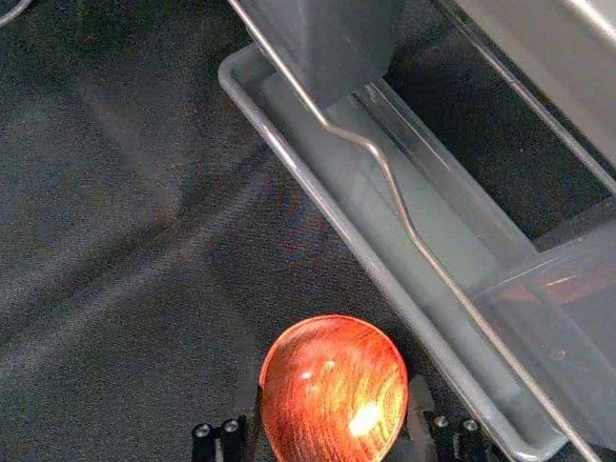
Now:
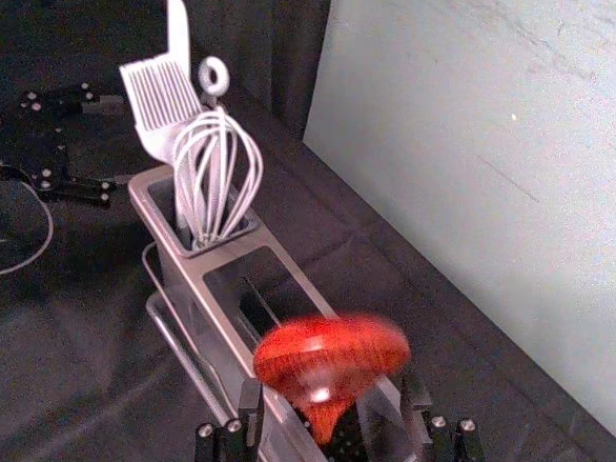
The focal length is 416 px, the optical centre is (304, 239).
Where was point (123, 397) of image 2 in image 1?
[202, 227]
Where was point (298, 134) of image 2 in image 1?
out of view
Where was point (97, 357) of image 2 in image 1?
[155, 166]
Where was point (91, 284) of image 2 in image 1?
[133, 53]
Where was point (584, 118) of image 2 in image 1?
out of view
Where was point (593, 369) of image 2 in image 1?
out of view
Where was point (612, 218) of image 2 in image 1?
out of view
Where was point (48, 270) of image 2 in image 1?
[66, 36]
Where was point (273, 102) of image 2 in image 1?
out of view
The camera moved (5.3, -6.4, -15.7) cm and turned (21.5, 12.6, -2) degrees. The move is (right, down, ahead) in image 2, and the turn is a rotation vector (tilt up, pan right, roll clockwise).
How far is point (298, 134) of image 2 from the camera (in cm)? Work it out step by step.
Same point in image 1: out of view, so can't triangulate
Estimated depth ≈ 102.1 cm
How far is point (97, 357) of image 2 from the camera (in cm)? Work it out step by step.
Same point in image 1: (155, 166)
Lens distortion: small
Without the rotation = (155, 166) rotated by (-21.5, -12.6, 2) degrees = (40, 318)
Disparity in x = 40 - 97 = -57 px
Pixels from centre = 40 - 304 = -264 px
Depth = (focal length · move right - pixels from centre · move ahead) / disparity = (416 · 5.3 - (-264) · (-15.7)) / (-57) = (2204.8 - 4144.8) / (-57) = -1940 / (-57) = 34.0 cm
